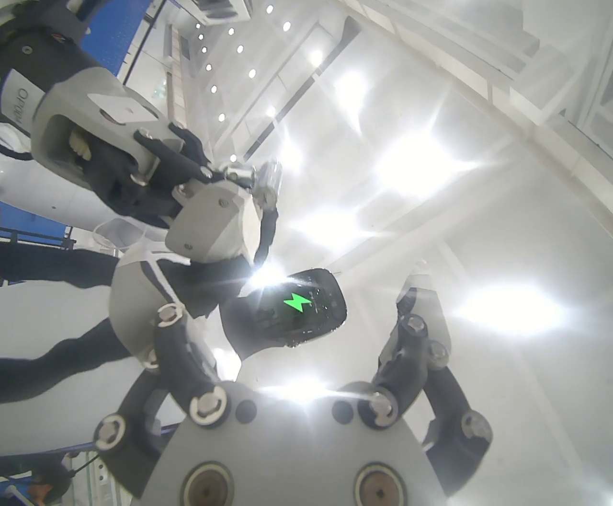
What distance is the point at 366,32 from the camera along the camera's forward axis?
4386 millimetres

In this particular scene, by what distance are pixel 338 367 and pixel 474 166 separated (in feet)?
13.642

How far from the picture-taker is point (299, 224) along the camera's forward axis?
5372 mm

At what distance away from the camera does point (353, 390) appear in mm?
65

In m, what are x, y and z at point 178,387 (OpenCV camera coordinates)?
(-0.035, 0.039, 0.064)

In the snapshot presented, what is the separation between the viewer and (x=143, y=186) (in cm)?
10.7

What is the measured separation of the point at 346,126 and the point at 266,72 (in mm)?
2347

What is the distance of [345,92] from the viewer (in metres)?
4.713

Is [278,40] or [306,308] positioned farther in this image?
[278,40]

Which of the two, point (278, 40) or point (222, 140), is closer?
point (278, 40)

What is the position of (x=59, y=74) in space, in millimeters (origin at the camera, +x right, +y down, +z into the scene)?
(-112, -83, 94)

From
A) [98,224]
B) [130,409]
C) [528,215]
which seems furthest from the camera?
[528,215]

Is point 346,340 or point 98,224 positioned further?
point 346,340

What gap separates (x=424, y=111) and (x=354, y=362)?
4.696 metres

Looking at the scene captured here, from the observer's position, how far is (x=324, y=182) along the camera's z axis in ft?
16.494

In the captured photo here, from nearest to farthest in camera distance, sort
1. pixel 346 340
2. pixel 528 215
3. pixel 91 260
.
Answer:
pixel 91 260
pixel 528 215
pixel 346 340

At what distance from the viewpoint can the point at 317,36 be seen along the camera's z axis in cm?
479.8

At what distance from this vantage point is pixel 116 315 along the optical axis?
82mm

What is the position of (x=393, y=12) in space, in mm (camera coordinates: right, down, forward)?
(1661, -4168, 3638)

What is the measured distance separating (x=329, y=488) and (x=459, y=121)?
5.082 meters

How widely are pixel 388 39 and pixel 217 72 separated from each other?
427.0 centimetres

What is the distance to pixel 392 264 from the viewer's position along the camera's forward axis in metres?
4.100

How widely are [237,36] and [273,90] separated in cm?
173.3
